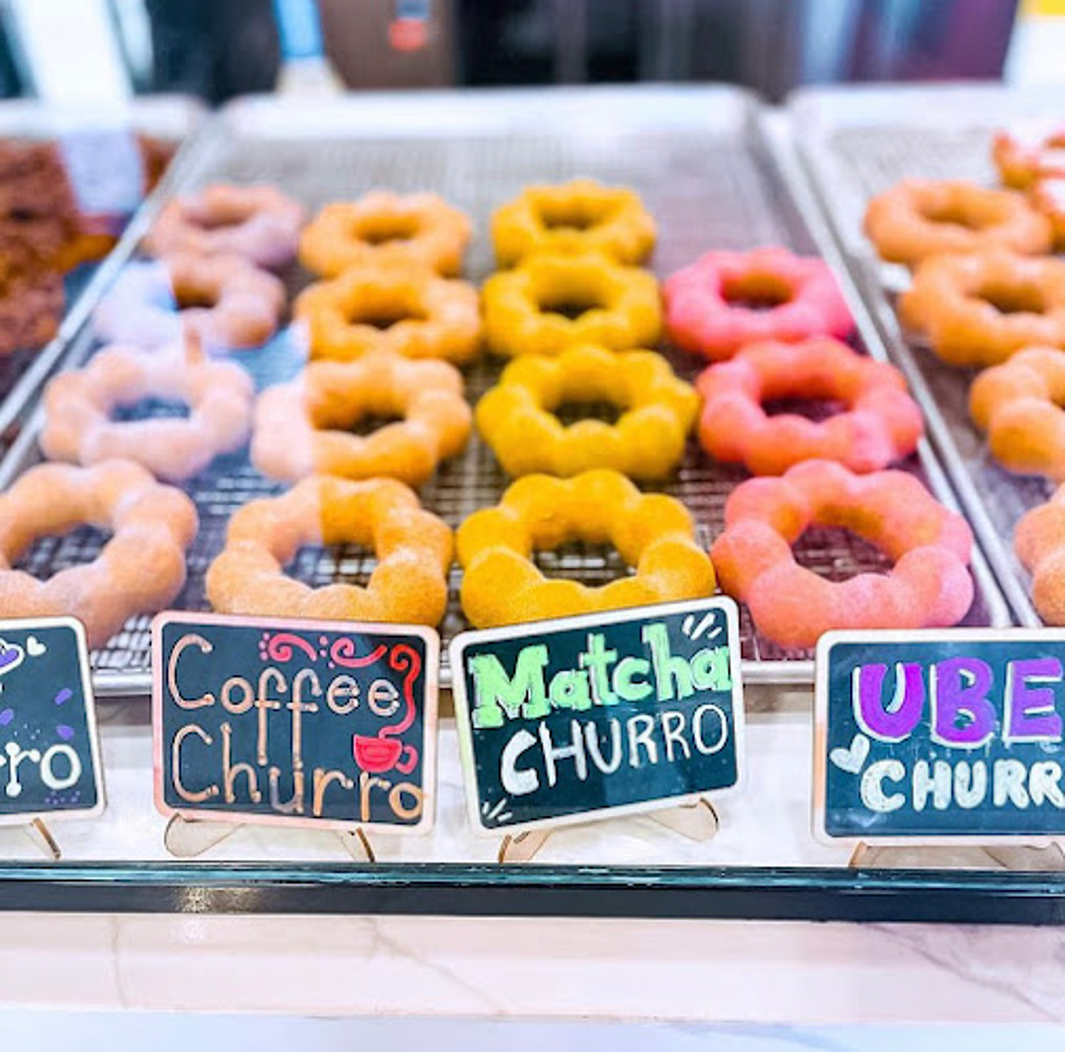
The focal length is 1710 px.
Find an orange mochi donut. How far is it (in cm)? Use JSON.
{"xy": [861, 514], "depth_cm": 65.3}
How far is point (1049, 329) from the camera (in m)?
0.731
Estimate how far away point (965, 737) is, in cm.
52.5
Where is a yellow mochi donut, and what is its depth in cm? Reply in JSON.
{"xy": [577, 520], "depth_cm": 65.7}
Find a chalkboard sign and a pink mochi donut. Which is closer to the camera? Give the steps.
Chalkboard sign: at (598, 714), depth ≈ 53.3 cm
Pink mochi donut: at (752, 301), depth ≈ 81.4 cm
Compare the depths: 53.3 < 81.4
Closer to the camera: chalkboard sign
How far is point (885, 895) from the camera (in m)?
0.535
